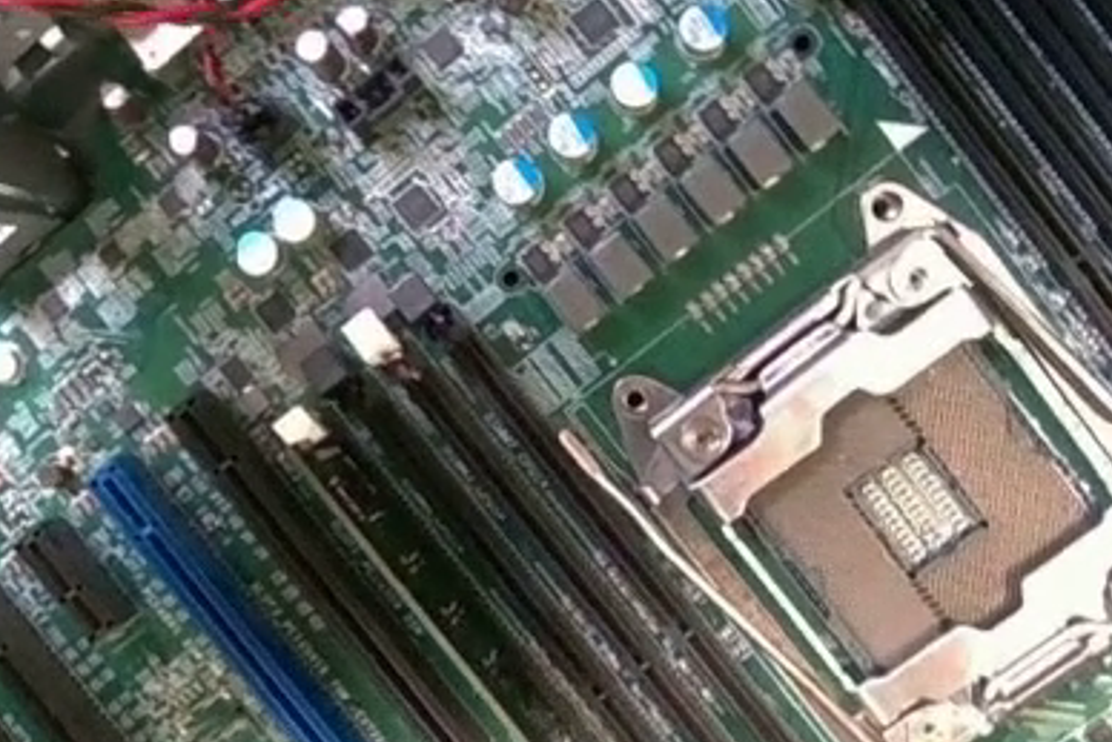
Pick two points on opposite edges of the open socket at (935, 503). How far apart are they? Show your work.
Actual span: about 8.4 cm
Opposite edges: (791, 318), (1071, 677)
Span in the image = sqrt((1071 - 791)^2 + (677 - 318)^2) = 455 px
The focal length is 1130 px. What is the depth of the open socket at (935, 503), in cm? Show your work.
Depth = focal length * actual span / span in the image = 1130 * 8.4 / 455 = 20.9 cm
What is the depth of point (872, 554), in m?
0.209
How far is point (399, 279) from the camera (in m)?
0.214
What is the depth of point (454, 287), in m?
0.213
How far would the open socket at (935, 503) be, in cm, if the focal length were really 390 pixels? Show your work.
Depth = focal length * actual span / span in the image = 390 * 8.4 / 455 = 7.2 cm
